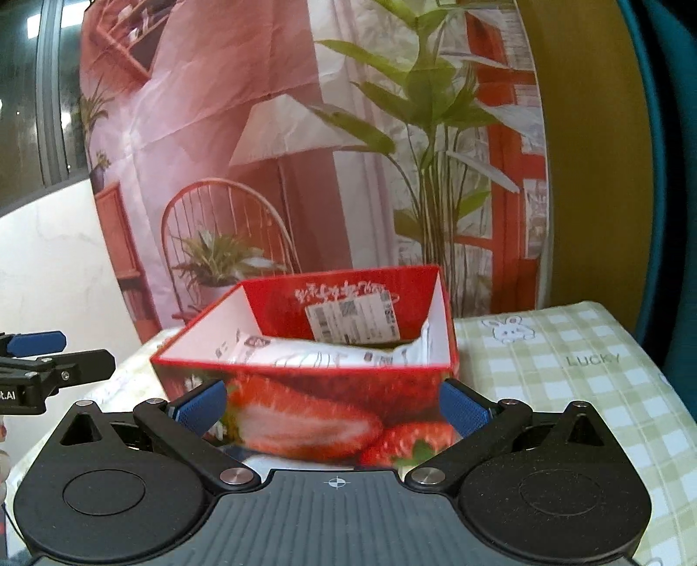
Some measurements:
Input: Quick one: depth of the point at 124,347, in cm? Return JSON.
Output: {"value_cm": 108.4}
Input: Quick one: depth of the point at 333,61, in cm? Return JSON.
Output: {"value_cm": 45.9}
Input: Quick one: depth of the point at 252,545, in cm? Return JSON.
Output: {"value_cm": 3.9}
